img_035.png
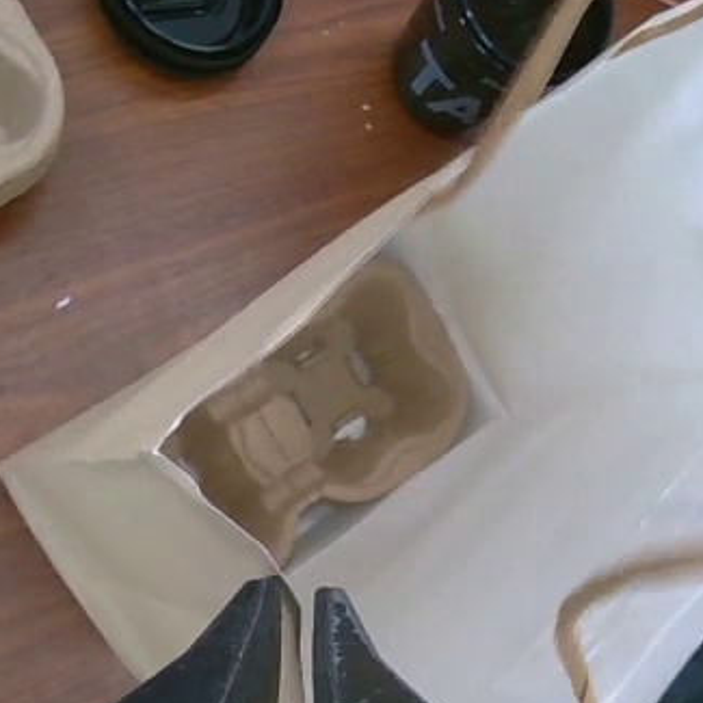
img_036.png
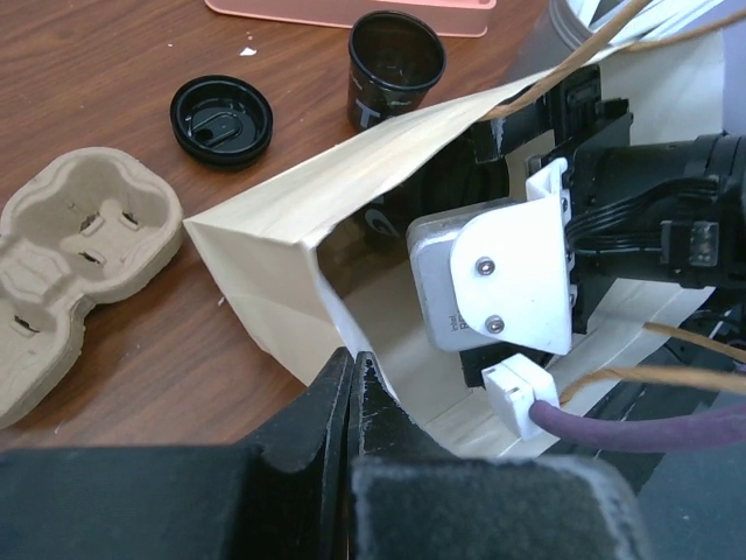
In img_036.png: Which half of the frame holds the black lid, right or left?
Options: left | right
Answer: left
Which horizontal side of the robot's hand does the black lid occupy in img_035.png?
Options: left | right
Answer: left
